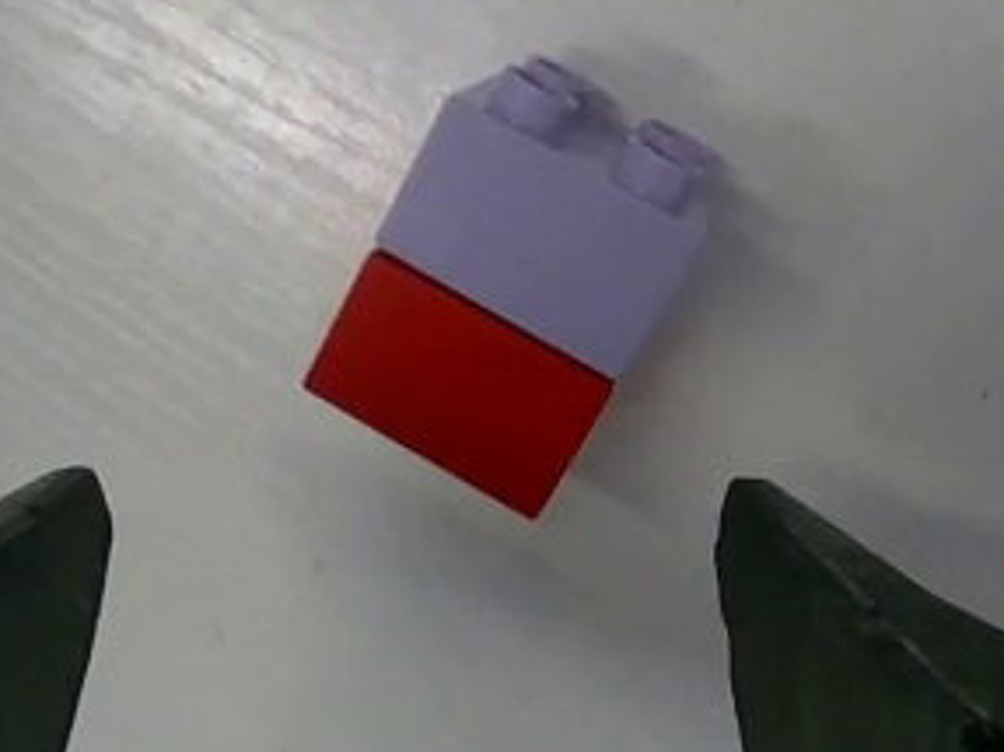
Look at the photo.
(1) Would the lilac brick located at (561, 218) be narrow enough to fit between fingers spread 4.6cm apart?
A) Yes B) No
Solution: A)
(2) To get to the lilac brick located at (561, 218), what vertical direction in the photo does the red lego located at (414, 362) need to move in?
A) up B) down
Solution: A)
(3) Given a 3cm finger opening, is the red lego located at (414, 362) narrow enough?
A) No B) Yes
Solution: B)
